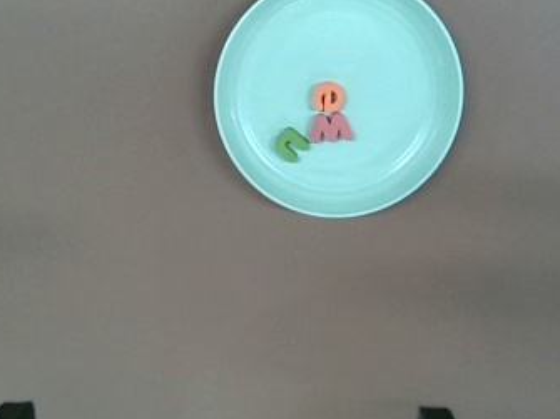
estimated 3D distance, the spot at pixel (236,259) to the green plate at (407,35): 24.3 centimetres
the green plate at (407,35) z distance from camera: 51.4 centimetres
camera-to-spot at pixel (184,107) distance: 54.5 centimetres
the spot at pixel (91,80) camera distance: 53.9 centimetres
